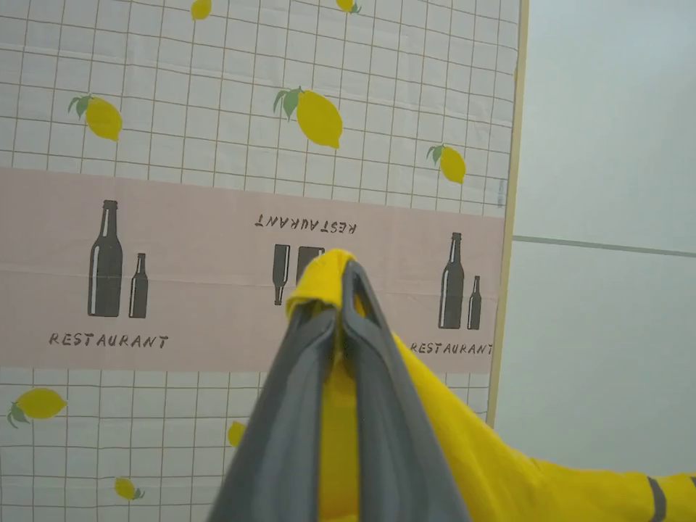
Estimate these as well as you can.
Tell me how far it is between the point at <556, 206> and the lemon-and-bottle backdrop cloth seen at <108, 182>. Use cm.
99.2
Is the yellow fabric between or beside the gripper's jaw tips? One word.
Between
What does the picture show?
A grey gripper holds up a piece of yellow fabric over a tablecloth printed with lemons, bottles and the word RESTAURANT.
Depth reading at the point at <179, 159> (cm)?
52.7
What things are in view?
A grey gripper, a yellow cloth, a patterned tablecloth and a pale surface beside it.
